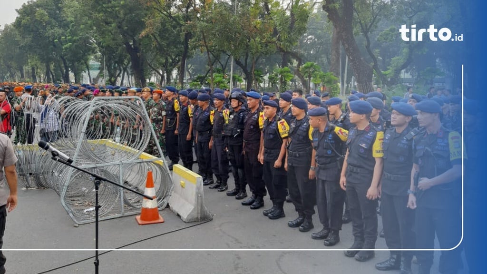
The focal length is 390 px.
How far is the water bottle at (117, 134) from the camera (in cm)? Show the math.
Edges: (119, 126), (116, 142)
Actual size parallel to the image plane ≈ 24.6 cm
Size in the image = √((119 - 116)² + (142 - 126)²) = 16 px
Distance = focal length × actual size / size in the image = 390 × 24.6 / 16 = 599.6 cm
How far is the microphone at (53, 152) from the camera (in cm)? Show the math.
Edges: (38, 142), (71, 163)
Actual size parallel to the image plane ≈ 30.1 cm
Size in the image = √((71 - 38)² + (163 - 142)²) = 39 px
Distance = focal length × actual size / size in the image = 390 × 30.1 / 39 = 301.0 cm
